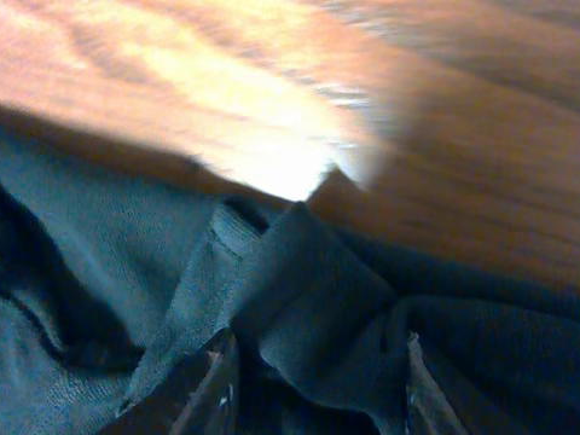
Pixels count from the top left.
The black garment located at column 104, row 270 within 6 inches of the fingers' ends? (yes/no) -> yes
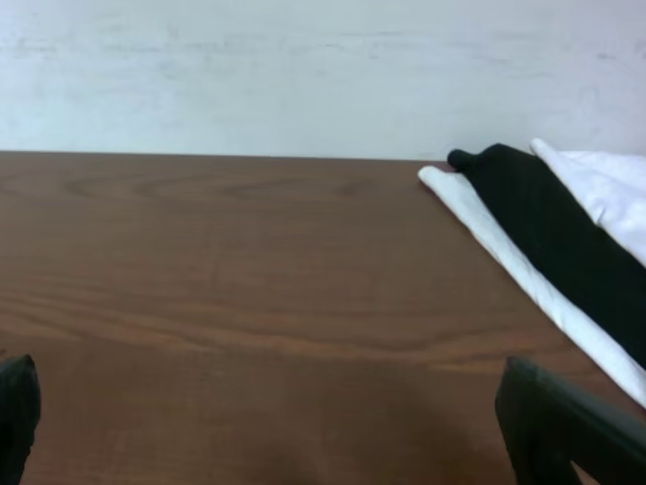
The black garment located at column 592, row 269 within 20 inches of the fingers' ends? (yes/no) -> yes
